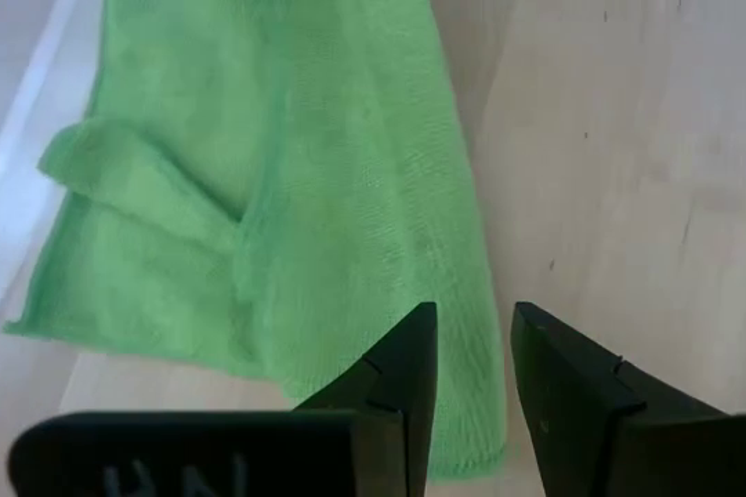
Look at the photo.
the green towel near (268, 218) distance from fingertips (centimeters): 10.1
